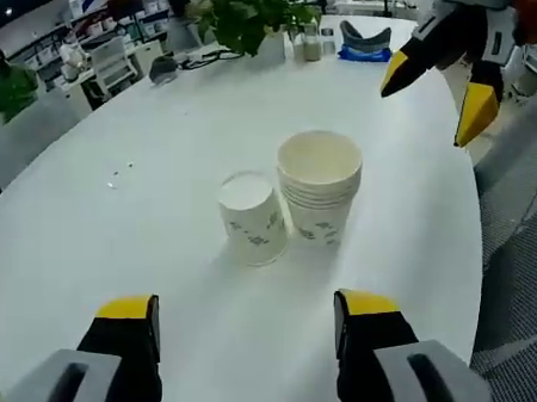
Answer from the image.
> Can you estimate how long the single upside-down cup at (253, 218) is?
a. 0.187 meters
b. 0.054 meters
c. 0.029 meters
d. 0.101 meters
d
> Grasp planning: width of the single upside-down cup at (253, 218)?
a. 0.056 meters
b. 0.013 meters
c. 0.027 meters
a
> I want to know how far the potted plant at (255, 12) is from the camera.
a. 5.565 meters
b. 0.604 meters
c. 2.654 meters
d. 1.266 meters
b
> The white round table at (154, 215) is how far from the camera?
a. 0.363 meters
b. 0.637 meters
a
